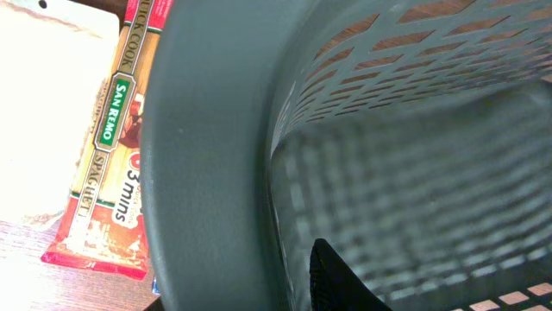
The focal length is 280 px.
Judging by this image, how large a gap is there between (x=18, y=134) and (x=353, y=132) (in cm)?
35.3

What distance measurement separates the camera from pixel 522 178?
32.6 cm

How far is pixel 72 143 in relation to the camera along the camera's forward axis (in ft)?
0.961

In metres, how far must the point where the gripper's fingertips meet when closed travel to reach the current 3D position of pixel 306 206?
0.212

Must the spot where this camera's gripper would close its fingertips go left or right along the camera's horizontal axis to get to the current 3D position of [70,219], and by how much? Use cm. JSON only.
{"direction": "left", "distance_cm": 20.5}

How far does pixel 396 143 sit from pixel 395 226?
9.3 centimetres

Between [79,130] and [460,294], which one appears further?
[460,294]

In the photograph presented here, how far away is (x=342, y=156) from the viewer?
1.006 feet

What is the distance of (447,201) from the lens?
1.048 feet

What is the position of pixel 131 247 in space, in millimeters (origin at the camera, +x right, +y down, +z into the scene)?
(-147, 93, 282)

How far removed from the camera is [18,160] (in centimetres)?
28.5

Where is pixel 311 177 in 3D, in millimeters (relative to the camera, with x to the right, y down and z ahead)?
(38, 23, 303)

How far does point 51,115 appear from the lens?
297mm

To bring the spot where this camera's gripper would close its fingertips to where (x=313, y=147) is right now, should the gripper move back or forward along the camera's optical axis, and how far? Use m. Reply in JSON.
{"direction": "forward", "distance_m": 0.207}

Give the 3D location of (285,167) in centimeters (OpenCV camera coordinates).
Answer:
(0.9, 1.2, 29.9)

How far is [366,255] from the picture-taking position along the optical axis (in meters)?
0.311

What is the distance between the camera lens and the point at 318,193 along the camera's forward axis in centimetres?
30.5

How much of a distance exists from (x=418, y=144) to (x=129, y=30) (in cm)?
33.3

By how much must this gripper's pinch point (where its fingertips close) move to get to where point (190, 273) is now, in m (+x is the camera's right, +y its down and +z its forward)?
(-0.016, -0.011, -0.041)

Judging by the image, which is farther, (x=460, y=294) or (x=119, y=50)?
(x=460, y=294)

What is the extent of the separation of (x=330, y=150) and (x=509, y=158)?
0.709ft

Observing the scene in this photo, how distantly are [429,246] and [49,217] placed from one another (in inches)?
16.28

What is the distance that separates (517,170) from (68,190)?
0.503 meters

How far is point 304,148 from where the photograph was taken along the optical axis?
0.301 metres

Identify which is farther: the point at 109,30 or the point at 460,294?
the point at 460,294
